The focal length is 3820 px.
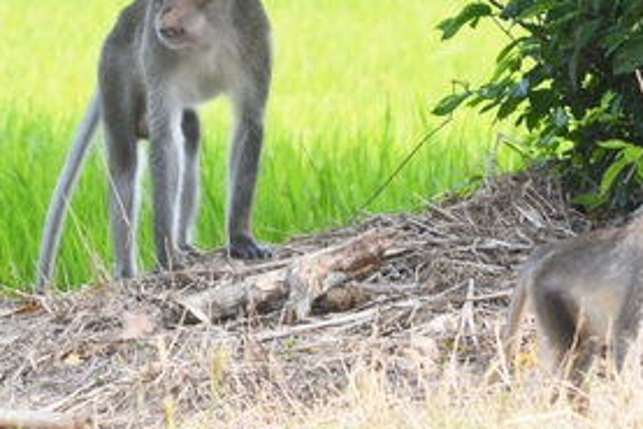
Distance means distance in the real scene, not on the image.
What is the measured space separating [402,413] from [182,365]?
2.07 m

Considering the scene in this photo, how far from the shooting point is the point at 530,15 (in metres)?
12.6

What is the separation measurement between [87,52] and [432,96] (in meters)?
4.50

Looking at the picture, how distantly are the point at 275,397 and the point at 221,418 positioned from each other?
24 centimetres

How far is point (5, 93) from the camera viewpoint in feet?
85.0

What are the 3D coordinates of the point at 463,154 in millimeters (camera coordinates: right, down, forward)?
(743, -317, 20085)

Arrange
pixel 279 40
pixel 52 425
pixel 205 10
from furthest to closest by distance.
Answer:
1. pixel 279 40
2. pixel 205 10
3. pixel 52 425

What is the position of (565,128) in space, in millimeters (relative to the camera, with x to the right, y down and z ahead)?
(842, -297, 13232)

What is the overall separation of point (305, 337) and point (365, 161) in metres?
7.08

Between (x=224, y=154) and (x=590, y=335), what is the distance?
1120 centimetres

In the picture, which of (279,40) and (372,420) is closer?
(372,420)

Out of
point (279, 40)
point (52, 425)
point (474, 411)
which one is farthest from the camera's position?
point (279, 40)

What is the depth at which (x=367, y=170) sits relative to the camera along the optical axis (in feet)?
62.6

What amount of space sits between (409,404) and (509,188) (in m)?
4.21

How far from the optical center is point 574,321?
1024 centimetres

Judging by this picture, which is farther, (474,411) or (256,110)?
(256,110)

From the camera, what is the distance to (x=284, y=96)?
26751 mm

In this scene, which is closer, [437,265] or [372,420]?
[372,420]

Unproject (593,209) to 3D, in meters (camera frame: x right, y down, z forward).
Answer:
(0.94, -0.02, 13.31)

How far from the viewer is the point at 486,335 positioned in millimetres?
11764

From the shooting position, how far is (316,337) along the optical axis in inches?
479

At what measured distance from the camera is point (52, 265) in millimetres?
14857

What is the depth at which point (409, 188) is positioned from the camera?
18.3 meters
